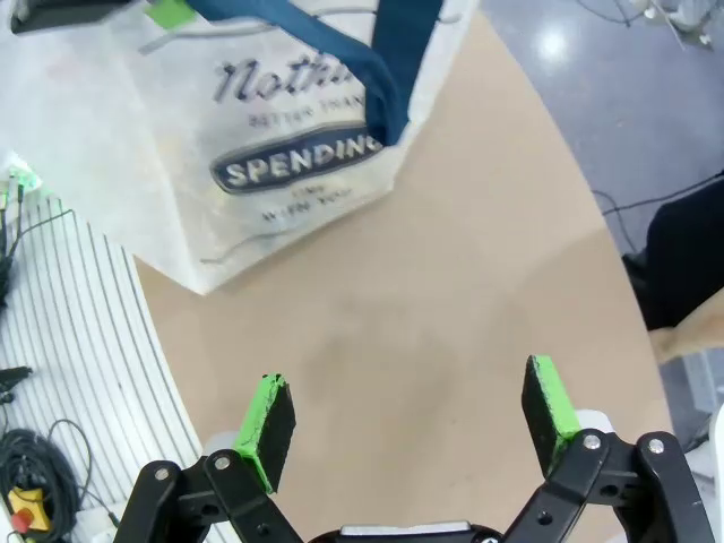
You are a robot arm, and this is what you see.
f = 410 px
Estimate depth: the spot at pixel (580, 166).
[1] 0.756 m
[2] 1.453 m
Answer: 2
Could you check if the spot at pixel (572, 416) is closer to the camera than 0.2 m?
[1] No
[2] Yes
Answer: 2
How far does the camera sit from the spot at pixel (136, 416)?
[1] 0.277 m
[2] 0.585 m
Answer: 2
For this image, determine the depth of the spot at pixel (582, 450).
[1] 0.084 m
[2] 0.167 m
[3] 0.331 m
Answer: 1
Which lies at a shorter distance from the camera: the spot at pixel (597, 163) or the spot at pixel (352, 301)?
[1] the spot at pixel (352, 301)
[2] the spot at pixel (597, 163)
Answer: 1
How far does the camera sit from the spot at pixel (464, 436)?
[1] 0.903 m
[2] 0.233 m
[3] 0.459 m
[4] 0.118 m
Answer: 3
